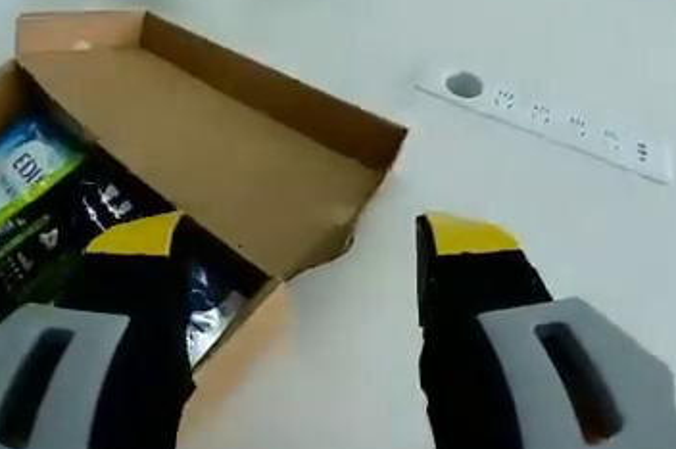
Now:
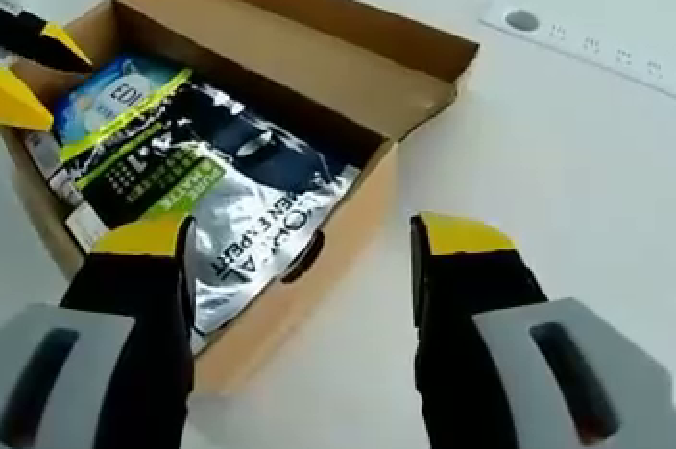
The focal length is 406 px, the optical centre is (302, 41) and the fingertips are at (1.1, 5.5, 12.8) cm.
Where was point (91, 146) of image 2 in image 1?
out of view
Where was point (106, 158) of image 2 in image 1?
out of view
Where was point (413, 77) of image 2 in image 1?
[331, 167]
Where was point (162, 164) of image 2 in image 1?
[48, 264]
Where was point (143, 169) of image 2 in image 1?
[30, 268]
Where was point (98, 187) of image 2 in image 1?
out of view
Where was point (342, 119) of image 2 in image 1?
[225, 247]
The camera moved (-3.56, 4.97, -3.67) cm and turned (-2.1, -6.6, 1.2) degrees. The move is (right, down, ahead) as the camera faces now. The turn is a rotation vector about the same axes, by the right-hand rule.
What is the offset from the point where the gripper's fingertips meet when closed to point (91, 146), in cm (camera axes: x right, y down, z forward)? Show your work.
Same point in image 1: out of view, so can't triangulate
Depth: about 23.7 cm
Right of the camera: about -14.0 cm
Down from the camera: about 7.0 cm
From the fingertips = (right, down, depth) - fingertips = (-14.0, 7.0, 23.7) - (1.1, 5.5, 12.8) = (-15.1, 1.5, 10.9) cm
Between the fingers? no
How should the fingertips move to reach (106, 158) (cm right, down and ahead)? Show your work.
Same point in image 1: out of view, so can't triangulate
Depth: about 23.3 cm
Right of the camera: about -12.6 cm
Down from the camera: about 7.6 cm
From the fingertips = (right, down, depth) - fingertips = (-12.6, 7.6, 23.3) - (1.1, 5.5, 12.8) = (-13.7, 2.1, 10.5) cm
Between the fingers? no
